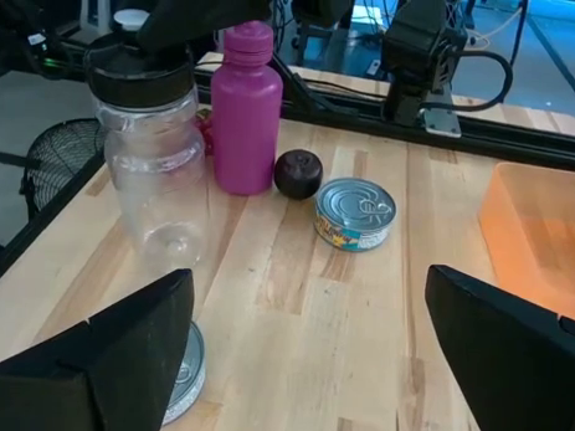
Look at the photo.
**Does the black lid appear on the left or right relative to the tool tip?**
Left.

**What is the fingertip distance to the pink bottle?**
0.318 m.

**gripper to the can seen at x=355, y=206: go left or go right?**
Right.

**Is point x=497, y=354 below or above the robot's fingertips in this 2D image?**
Below.

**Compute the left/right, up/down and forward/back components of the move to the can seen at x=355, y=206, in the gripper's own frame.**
Right: 0.067 m, down: 0.081 m, forward: 0.308 m.

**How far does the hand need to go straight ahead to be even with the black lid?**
0.159 m.

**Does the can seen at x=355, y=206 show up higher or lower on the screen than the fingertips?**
Higher.

